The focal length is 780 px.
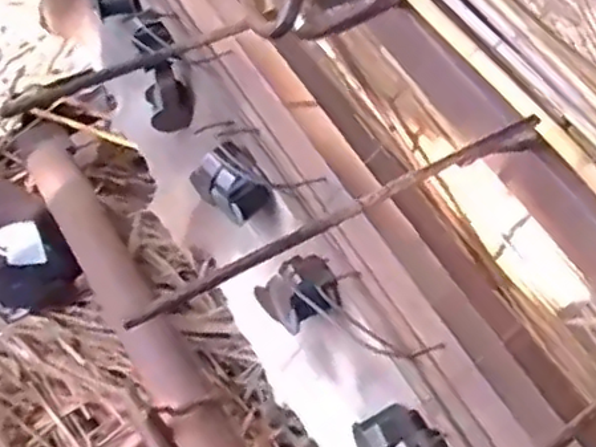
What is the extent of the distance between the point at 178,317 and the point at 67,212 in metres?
0.224

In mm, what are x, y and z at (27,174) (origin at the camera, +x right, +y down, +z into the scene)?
(-399, -73, 1133)

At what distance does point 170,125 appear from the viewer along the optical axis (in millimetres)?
865

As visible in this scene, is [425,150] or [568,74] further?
[425,150]

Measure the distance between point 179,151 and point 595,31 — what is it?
3.919ft

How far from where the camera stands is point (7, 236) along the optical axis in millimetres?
1114

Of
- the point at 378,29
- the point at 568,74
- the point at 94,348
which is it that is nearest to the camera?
the point at 568,74

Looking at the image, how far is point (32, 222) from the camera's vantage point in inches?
44.31

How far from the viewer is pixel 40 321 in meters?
1.087

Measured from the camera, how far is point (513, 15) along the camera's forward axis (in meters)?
0.592

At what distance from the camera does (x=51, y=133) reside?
1168 millimetres

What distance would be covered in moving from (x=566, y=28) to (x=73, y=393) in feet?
4.318

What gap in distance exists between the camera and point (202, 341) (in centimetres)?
118.8

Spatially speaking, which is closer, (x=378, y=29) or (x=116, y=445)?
(x=378, y=29)

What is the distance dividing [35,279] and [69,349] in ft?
0.365

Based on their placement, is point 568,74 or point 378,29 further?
point 378,29

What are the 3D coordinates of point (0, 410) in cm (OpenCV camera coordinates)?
(-41.2, 25.5, 110.0)

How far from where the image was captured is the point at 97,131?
1.266 m

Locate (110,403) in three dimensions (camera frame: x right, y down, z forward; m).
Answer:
(-0.264, 0.250, 1.125)

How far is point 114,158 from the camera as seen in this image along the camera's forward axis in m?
1.323

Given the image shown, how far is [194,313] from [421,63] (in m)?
0.553

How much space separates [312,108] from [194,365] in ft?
2.123

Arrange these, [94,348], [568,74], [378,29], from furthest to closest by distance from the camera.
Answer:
[94,348]
[378,29]
[568,74]
